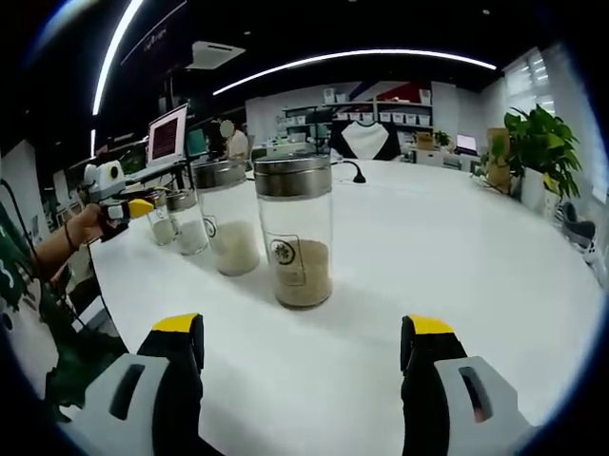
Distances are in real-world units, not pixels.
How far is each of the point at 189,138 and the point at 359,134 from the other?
58.50 inches

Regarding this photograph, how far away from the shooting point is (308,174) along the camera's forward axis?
0.378ft

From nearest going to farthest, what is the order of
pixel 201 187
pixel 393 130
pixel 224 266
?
pixel 201 187 < pixel 224 266 < pixel 393 130

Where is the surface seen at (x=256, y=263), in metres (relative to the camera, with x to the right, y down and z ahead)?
(-0.053, 0.041, 0.223)

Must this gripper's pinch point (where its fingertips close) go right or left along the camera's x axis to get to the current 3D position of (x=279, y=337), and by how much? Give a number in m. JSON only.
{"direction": "left", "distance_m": 0.029}

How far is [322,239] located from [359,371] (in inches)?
3.82

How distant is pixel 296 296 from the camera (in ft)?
0.51

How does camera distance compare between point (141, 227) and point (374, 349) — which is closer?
point (374, 349)

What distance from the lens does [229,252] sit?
0.20 meters

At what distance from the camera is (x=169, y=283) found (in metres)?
0.20

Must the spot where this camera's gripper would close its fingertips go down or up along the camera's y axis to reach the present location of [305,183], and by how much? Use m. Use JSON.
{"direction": "up", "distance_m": 0.081}

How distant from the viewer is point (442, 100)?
3.09 m

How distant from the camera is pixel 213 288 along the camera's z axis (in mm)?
190

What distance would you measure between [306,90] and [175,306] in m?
5.93

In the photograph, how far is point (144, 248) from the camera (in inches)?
10.96

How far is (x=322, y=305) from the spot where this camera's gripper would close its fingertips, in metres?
0.04

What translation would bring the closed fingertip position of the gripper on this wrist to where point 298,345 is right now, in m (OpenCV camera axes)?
(-0.015, 0.031, 0.001)

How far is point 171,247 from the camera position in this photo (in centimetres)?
27.6

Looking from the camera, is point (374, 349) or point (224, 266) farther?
point (224, 266)

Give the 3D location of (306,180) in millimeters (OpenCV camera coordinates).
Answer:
(2, -28, 117)

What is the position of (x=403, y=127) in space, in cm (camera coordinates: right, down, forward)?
(234.6, -232.9, 382.2)

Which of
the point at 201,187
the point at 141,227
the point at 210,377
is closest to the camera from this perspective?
the point at 210,377

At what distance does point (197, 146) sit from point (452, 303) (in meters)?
2.03

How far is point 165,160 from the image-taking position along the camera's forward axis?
68.7 cm

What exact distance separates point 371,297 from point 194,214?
9.22 inches

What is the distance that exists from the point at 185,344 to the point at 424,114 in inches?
204.19

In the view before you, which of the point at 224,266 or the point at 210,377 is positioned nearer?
the point at 210,377
